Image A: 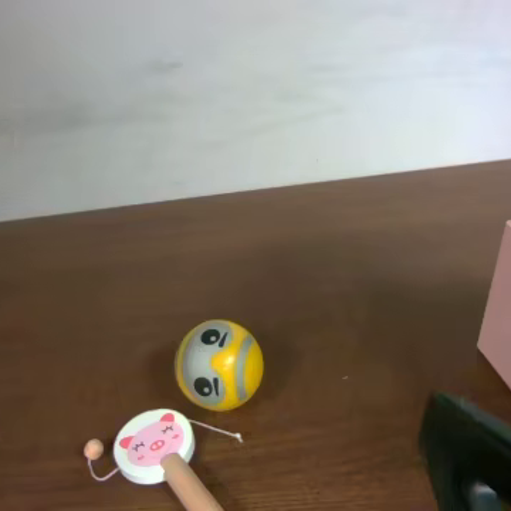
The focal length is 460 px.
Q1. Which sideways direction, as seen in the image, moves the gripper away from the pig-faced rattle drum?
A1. Right

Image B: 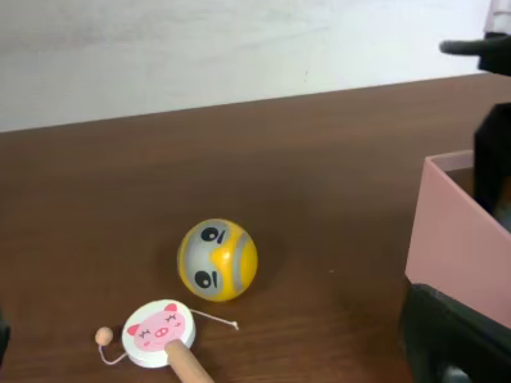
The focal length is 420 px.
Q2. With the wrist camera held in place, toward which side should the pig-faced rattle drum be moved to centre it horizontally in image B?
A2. Right

